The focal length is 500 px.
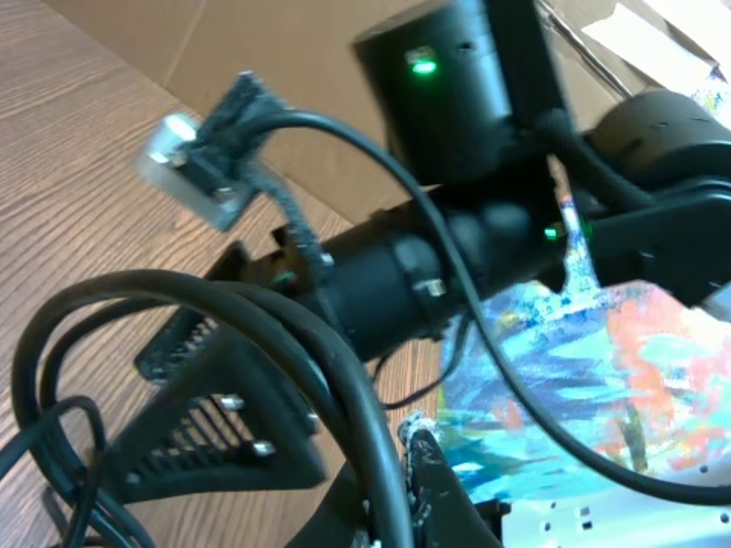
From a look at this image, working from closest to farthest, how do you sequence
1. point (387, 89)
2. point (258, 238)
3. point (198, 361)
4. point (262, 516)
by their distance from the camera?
point (198, 361), point (387, 89), point (262, 516), point (258, 238)

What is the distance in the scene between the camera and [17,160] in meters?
0.55

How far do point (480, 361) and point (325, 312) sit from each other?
0.91m

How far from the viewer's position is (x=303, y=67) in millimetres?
735

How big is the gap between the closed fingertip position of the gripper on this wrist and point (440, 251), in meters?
0.11

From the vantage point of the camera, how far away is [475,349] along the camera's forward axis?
1.01m

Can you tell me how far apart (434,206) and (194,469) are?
133 mm

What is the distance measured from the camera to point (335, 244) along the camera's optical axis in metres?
0.21

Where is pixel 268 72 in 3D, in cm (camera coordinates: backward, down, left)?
(-74.9, -30.0, 14.2)

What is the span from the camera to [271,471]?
0.569 feet

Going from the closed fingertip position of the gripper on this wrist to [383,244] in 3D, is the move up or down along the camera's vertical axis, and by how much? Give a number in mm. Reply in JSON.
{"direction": "up", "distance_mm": 46}

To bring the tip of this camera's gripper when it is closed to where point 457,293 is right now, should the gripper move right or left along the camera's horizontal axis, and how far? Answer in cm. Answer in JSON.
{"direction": "right", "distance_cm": 3.1}

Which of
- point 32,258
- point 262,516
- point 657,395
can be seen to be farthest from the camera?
point 657,395

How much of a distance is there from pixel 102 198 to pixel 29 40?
282 millimetres

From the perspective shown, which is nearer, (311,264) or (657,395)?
(311,264)

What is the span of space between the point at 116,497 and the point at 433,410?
0.56 metres

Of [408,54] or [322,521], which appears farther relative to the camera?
[408,54]

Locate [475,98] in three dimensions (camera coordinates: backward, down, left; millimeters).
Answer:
(-176, -64, -40)

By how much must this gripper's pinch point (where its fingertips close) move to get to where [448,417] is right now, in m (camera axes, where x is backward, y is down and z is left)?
(-1.051, 0.303, -0.189)

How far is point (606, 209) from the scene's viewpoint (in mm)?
173

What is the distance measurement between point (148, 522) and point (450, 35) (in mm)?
420

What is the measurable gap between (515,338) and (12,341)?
81.1cm

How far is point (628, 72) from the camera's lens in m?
0.66

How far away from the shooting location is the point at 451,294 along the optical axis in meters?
0.20

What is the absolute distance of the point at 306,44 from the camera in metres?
0.72

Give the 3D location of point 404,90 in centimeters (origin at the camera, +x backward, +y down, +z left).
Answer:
(-17.9, -6.6, -1.4)
